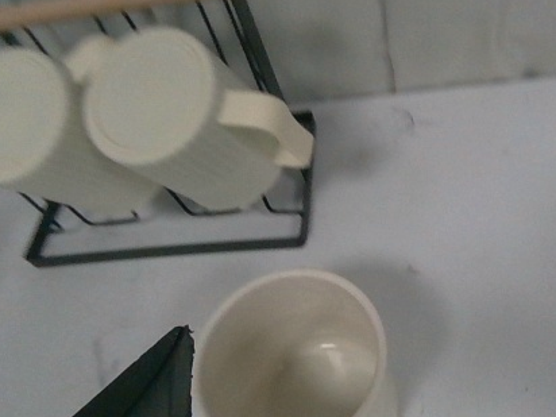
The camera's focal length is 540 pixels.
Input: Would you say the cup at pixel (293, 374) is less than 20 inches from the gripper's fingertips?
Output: yes
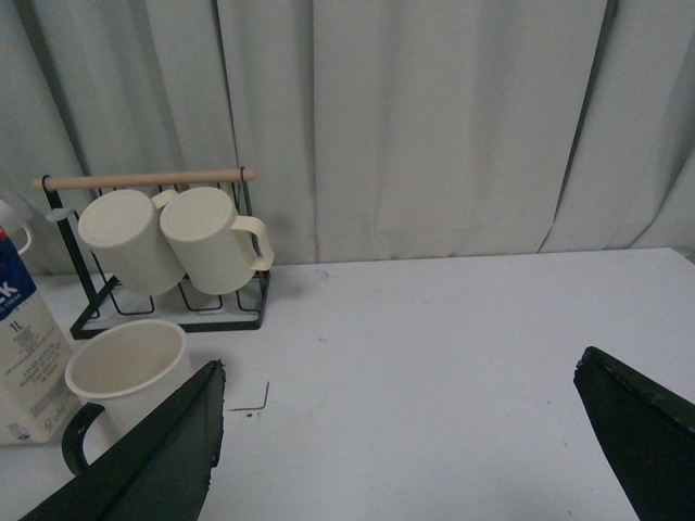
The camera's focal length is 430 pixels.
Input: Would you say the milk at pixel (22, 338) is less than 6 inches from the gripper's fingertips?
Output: no
